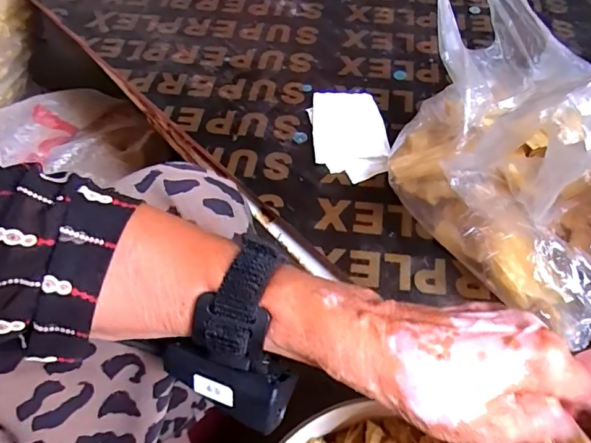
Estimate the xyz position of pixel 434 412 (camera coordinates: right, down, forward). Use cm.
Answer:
(6.2, 8.4, 20.9)

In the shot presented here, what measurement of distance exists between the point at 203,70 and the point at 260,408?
1.172 feet

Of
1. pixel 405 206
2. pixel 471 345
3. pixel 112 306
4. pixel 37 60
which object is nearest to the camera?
pixel 471 345

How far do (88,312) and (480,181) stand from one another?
0.27 metres

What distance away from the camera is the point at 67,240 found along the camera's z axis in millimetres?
239

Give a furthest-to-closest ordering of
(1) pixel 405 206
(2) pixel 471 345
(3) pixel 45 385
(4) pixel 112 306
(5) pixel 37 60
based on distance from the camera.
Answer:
(5) pixel 37 60 → (1) pixel 405 206 → (3) pixel 45 385 → (4) pixel 112 306 → (2) pixel 471 345

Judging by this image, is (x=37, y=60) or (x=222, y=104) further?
(x=37, y=60)

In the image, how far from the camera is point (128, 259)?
243 mm

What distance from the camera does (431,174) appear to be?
362 mm

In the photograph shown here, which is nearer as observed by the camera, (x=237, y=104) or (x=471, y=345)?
(x=471, y=345)

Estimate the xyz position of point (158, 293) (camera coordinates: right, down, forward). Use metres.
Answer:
(-0.065, 0.034, 0.237)

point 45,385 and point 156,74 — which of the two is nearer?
point 45,385

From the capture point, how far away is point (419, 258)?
359 mm

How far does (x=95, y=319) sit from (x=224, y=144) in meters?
0.22

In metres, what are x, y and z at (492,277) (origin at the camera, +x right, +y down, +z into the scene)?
(0.129, 0.036, 0.301)

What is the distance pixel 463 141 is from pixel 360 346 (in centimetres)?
18.8

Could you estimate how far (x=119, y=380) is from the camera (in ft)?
1.07

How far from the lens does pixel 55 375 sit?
31.4cm

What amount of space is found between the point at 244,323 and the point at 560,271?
0.640 feet

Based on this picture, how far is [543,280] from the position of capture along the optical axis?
0.920 feet

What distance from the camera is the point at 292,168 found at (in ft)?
1.36

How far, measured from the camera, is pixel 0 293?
0.793 ft

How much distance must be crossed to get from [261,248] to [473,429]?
0.13m
